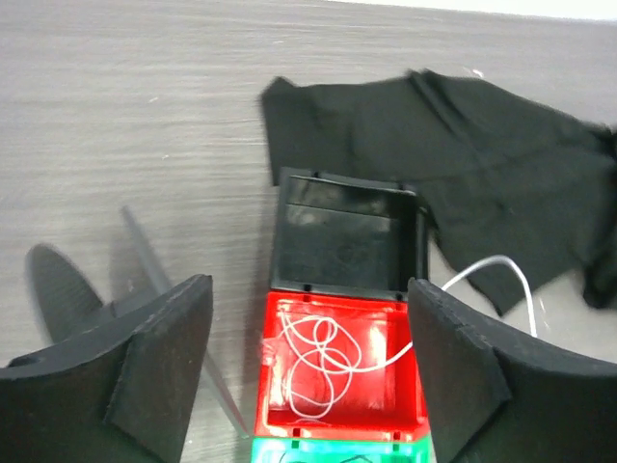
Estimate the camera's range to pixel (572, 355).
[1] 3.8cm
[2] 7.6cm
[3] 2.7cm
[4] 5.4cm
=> 2
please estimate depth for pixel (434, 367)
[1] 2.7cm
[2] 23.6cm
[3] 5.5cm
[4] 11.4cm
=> 4
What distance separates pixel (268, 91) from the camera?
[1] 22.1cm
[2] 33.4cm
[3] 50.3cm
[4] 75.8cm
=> 3
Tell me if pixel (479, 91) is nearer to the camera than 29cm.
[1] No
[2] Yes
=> 1
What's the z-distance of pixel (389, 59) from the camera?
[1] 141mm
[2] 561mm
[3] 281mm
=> 2
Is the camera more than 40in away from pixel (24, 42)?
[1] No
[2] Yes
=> 1
